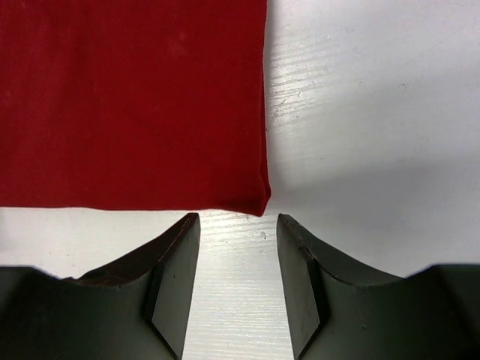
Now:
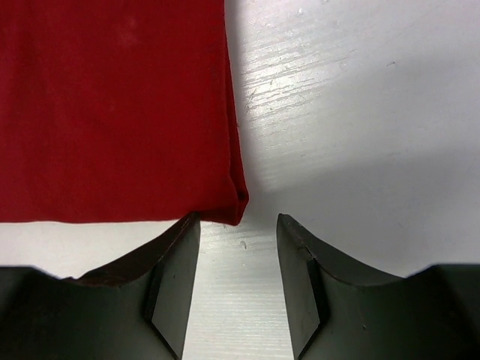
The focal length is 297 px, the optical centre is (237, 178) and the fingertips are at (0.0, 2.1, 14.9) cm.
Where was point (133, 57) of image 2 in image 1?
[180, 65]
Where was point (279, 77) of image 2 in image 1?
[306, 90]
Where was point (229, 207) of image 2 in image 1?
[256, 200]
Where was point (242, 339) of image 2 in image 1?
[255, 322]
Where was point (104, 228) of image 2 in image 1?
[135, 216]
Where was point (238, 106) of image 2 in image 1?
[268, 113]
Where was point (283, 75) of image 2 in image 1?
[310, 89]
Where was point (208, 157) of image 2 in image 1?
[239, 156]
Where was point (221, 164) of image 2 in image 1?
[251, 162]
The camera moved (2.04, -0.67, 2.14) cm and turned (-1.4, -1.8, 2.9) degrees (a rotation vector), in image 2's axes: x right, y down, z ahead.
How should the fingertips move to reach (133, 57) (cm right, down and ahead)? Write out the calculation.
Same point in image 1: (180, 65)
Lens distortion: small
With the camera's turn undone = (180, 65) rotated by (1.4, 1.8, -2.9) degrees = (183, 60)
Shift in x = 183 - 133 = 50 px
Pixels from centre = 183 - 237 = -54 px
Depth = (focal length * move right - pixels from centre * move ahead) / shift = (297 * 2.04 - (-54) * 2.14) / 50 = (605.88 - (-115.56)) / 50 = 721.44 / 50 = 14.4 cm
Right of the camera = (x - centre x) * depth / focal length = (133 - 237) * 14.4 / 297 = -5.0 cm
Down from the camera = (y - centre y) * depth / focal length = (57 - 178) * 14.4 / 297 = -5.9 cm
Offset = (right, down, depth) - fingertips = (-5.0, -5.9, 14.4) - (0.0, 2.1, 14.9) = (-5.0, -8.0, -0.5) cm
Would the fingertips close on that exact spot? no
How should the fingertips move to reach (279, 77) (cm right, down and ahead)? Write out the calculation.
Same point in image 1: (306, 90)
Lens distortion: small
With the camera's turn undone = (306, 90) rotated by (1.4, 1.8, -2.9) degrees = (312, 78)
Shift in x = 312 - 279 = 33 px
Pixels from centre = 312 - 237 = 75 px
Depth = (focal length * move right - pixels from centre * move ahead) / shift = (297 * 2.04 - 75 * 2.14) / 33 = (605.88 - 160.5) / 33 = 445.38 / 33 = 13.5 cm
Right of the camera = (x - centre x) * depth / focal length = (279 - 237) * 13.5 / 297 = 1.9 cm
Down from the camera = (y - centre y) * depth / focal length = (77 - 178) * 13.5 / 297 = -4.6 cm
Offset = (right, down, depth) - fingertips = (1.9, -4.6, 13.5) - (0.0, 2.1, 14.9) = (1.9, -6.7, -1.4) cm
Would the fingertips close on that exact spot? no
